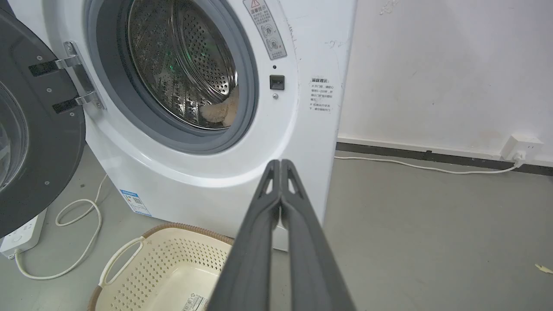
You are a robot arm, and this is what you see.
Query: the camera and pixel (x=45, y=144) more than 20 centimetres apart?
1: Yes 2: No
Result: 1
Query: How far is pixel (x=246, y=191) from me, looking through this camera?
1: 46 centimetres 2: 83 centimetres 3: 274 centimetres 4: 151 centimetres
Result: 1
Query: Compute the depth of pixel (x=389, y=61) in camera coordinates.
1: 33 centimetres 2: 70 centimetres
Result: 2
